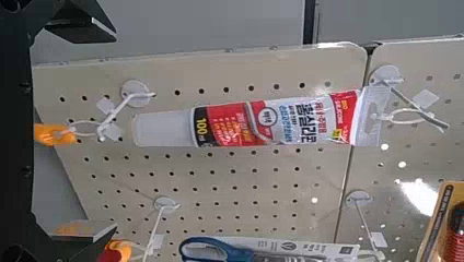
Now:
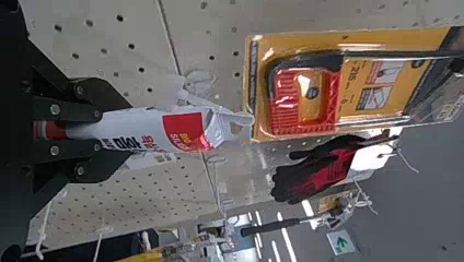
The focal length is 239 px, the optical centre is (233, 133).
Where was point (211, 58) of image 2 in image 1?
[375, 182]
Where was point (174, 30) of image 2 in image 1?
[355, 160]
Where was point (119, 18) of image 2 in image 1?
[320, 149]
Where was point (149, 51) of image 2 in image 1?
[329, 172]
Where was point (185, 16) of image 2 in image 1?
[368, 152]
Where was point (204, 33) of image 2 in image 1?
[377, 164]
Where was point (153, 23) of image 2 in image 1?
[342, 154]
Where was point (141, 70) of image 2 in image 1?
[316, 184]
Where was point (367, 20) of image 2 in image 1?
out of view
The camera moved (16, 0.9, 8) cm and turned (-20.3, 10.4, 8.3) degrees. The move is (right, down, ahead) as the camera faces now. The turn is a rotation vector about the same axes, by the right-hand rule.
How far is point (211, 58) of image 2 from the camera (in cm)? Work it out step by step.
In image 1: (375, 182)
Lens distortion: small
Corrected for the turn = (375, 182) rotated by (20.3, -10.4, -8.3) degrees = (321, 79)
Shift in x = 321 − 211 = 110 px
Pixels from centre = 321 − 233 = 88 px
Depth = (focal length × move right − pixels from centre × move ahead) ÷ shift = (239 × 16 − 88 × 8) ÷ 110 = (3824 − 704) ÷ 110 = 3120 ÷ 110 = 28.4 cm
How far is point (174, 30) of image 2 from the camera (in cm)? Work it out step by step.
In image 1: (355, 160)
Lens distortion: small
Corrected for the turn = (355, 160) rotated by (20.3, -10.4, -8.3) degrees = (304, 61)
Shift in x = 304 − 174 = 130 px
Pixels from centre = 304 − 233 = 71 px
Depth = (focal length × move right − pixels from centre × move ahead) ÷ shift = (239 × 16 − 71 × 8) ÷ 130 = (3824 − 568) ÷ 130 = 3256 ÷ 130 = 25.0 cm
